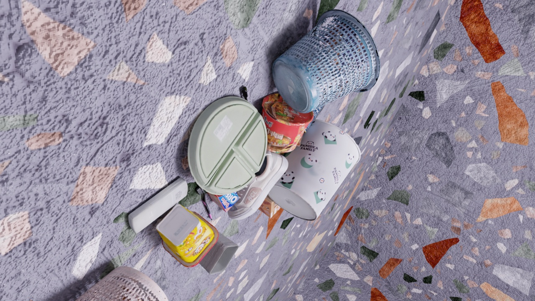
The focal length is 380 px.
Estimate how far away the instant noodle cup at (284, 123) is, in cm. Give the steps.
Edges: (277, 92), (277, 153)
Real size ≈ 16.1 cm
Size in the image = 153 - 92 = 61 px
Depth = focal length · real size / size in the image = 380 · 16.1 / 61 = 100.3 cm
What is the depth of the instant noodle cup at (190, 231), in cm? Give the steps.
Edges: (163, 217), (206, 254)
Real size ≈ 13.4 cm
Size in the image = √((206 - 163)² + (254 - 217)²) = 57 px
Depth = focal length · real size / size in the image = 380 · 13.4 / 57 = 89.3 cm
